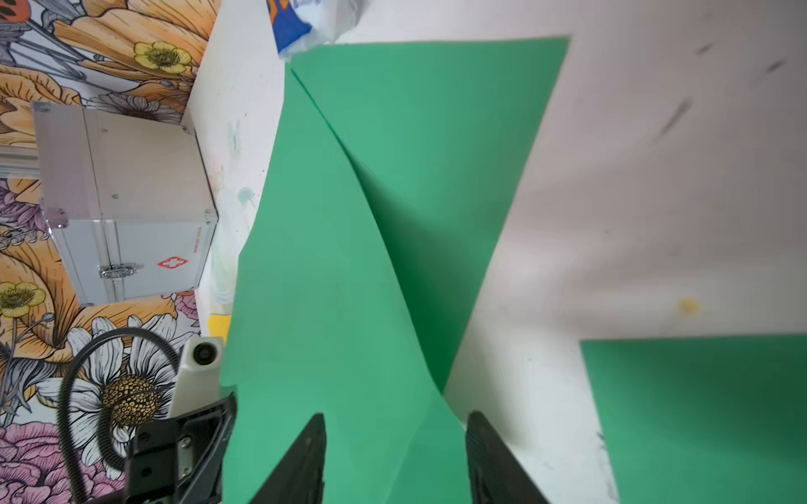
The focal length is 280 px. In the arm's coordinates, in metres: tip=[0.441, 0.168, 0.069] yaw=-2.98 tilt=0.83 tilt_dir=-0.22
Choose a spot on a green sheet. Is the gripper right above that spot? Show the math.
Green sheet: pixel (702, 405)
Where the gripper would land: (485, 360)
Gap right in the image ≈ 0.069 m
Gap up in the image ≈ 0.013 m, ignoring height (the point only appears below the landing spot because of the viewpoint)
Image right, in the arm's axes = (cos(yaw), sin(yaw)) = (cos(-2.98), sin(-2.98)) = (-0.987, -0.161)
Image up, in the arm's axes = (-sin(yaw), cos(yaw)) = (0.161, -0.987)
Move = gap right * image right + gap up * image up = 0.069 * (-0.987, -0.161) + 0.013 * (0.161, -0.987) = (-0.066, -0.024) m
New position = tip + move = (0.441, 0.168) + (-0.066, -0.024) = (0.375, 0.144) m
Length of the move = sqrt((-0.066)^2 + (-0.024)^2) = 0.070 m
Lined up (within 0.02 m)? 0.070 >= 0.02, so no
